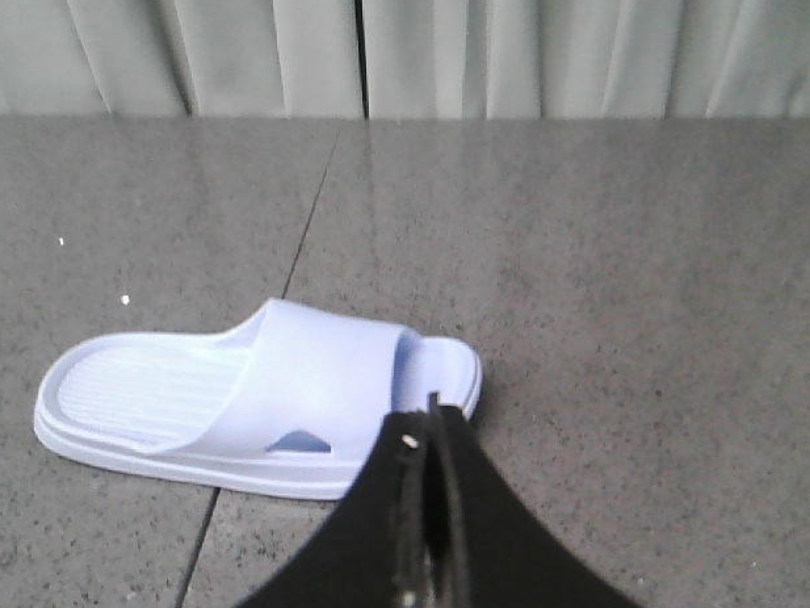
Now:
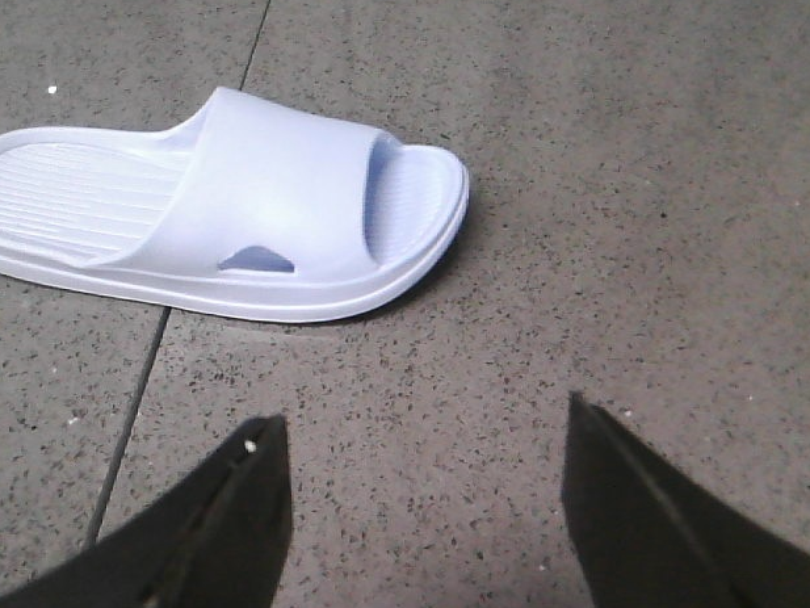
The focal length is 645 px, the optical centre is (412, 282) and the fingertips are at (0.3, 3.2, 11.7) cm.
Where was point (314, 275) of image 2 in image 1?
[348, 454]
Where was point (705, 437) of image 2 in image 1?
[715, 603]
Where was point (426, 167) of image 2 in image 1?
[443, 356]
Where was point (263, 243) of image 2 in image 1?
[305, 427]
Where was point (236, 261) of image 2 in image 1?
[282, 444]
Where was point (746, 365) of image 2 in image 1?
[746, 532]
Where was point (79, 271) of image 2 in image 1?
[145, 456]
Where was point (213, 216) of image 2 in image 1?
[264, 405]
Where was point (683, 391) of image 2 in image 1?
[690, 558]
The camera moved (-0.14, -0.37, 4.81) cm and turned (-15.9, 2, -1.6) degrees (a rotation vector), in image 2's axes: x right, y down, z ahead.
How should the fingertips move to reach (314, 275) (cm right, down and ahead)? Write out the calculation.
Same point in image 1: (348, 454)
Lens distortion: small, but the parallax is too slight for a reliable depth
Depth ≈ 27.5 cm
Right of the camera = (x - centre x) × depth / focal length = (314 - 412) × 27.5 / 645 = -4.2 cm
Down from the camera = (y - centre y) × depth / focal length = (275 - 282) × 27.5 / 645 = -0.3 cm
Offset = (right, down, depth) - fingertips = (-4.2, -0.3, 27.5) - (0.3, 3.2, 11.7) = (-4.5, -3.5, 15.8) cm
If I closed now, would that point be between the fingertips? no
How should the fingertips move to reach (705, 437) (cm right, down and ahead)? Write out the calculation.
Same point in image 1: (715, 603)
Lens distortion: small
Without the rotation = (715, 603) rotated by (15.9, -2, 1.6) degrees = (656, 406)
Disparity in x = 656 - 705 = -49 px
Pixels from centre = 656 - 412 = 244 px
Depth = (focal length × move right - pixels from centre × move ahead) / disparity = (645 × (-0.14) - 244 × 4.81) / (-49) = (-90.3 - 1173.64) / (-49) = -1263.94 / (-49) = 25.8 cm
Right of the camera = (x - centre x) × depth / focal length = (705 - 412) × 25.8 / 645 = 11.7 cm
Down from the camera = (y - centre y) × depth / focal length = (437 - 282) × 25.8 / 645 = 6.2 cm
Offset = (right, down, depth) - fingertips = (11.7, 6.2, 25.8) - (0.3, 3.2, 11.7) = (11.4, 3.0, 14.1) cm
If I closed now, would that point be between the fingertips? no
